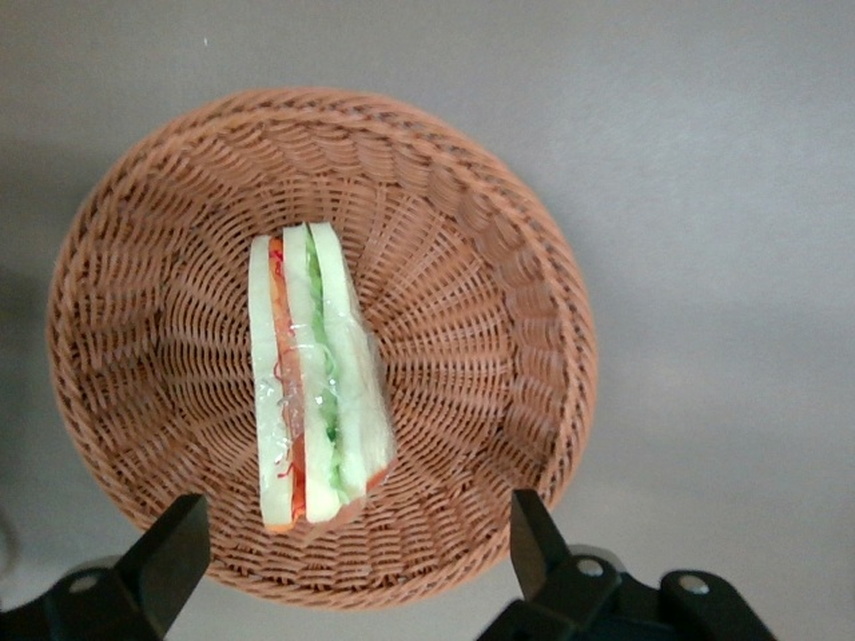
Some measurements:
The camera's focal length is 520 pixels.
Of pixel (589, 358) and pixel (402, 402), pixel (589, 358) is higher.
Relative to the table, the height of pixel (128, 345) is 2.6 centimeters.
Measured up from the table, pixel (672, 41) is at 0.0 centimeters.
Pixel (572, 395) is 5.9 centimeters above the table.
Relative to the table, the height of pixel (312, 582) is 4.8 centimeters.
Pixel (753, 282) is 0.0 centimeters above the table.
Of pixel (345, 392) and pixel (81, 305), pixel (345, 392) is higher.
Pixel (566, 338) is 5.8 centimeters above the table.
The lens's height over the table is 30.8 centimeters.
